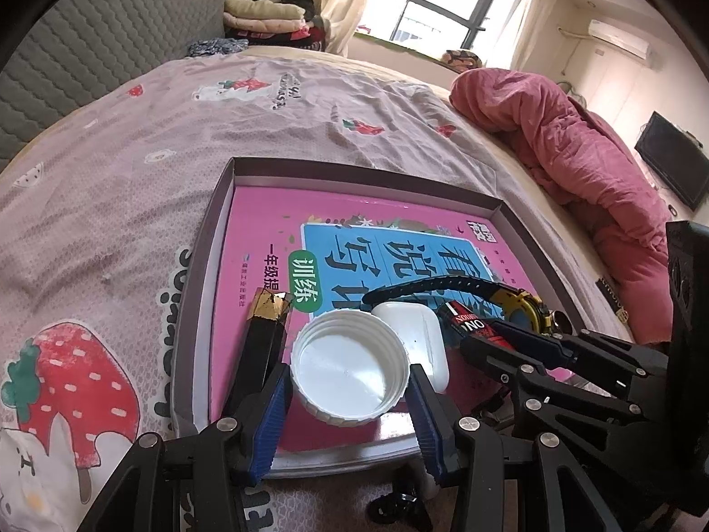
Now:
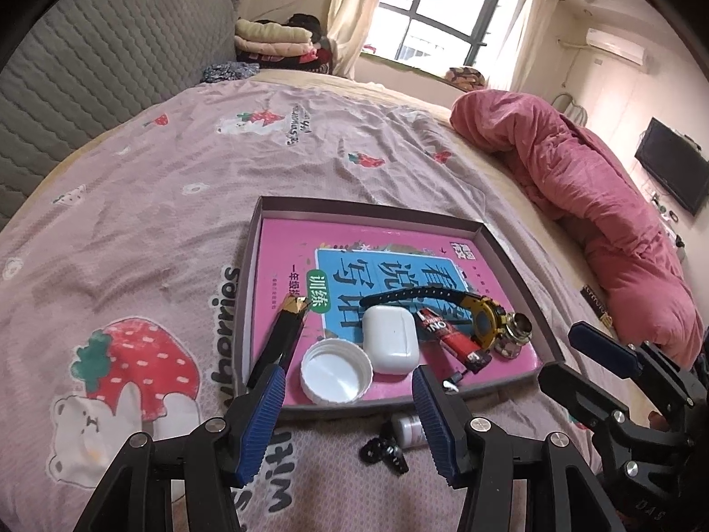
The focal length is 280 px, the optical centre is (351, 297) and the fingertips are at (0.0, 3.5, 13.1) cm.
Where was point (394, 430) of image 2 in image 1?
[416, 478]
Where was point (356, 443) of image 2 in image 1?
[362, 498]
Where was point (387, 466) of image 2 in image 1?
[404, 525]
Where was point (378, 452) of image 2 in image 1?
[393, 510]
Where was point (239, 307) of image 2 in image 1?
[187, 306]
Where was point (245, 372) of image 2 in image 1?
[200, 403]
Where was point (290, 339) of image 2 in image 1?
[272, 352]
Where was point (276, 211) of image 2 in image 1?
[253, 177]
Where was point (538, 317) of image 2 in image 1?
[572, 315]
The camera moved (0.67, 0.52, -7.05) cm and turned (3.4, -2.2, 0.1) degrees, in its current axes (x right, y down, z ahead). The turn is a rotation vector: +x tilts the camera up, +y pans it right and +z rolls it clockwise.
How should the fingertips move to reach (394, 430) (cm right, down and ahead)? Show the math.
Match in image 1: (416, 478)
Lens distortion: too large to triangulate
Estimated depth: about 18.3 cm
Right of the camera: about 3.1 cm
Down from the camera: about 9.5 cm
From the fingertips = (right, down, depth) - fingertips = (3.1, 9.5, 18.3) - (0.0, 3.5, 13.1) = (3.1, 6.0, 5.2) cm
Between the fingers? no
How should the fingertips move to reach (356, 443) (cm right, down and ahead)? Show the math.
Match in image 1: (362, 498)
Lens distortion: too large to triangulate
Estimated depth: about 17.8 cm
Right of the camera: about 0.3 cm
Down from the camera: about 10.3 cm
From the fingertips = (right, down, depth) - fingertips = (0.3, 10.3, 17.8) - (0.0, 3.5, 13.1) = (0.3, 6.8, 4.7) cm
Between the fingers? no
